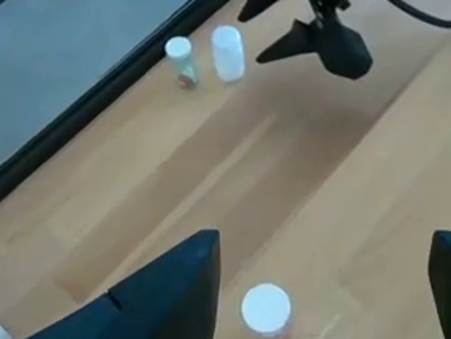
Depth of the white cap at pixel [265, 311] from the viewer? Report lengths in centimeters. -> It's roughly 27.3 cm from the lens.
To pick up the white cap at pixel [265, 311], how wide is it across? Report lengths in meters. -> 0.025 m
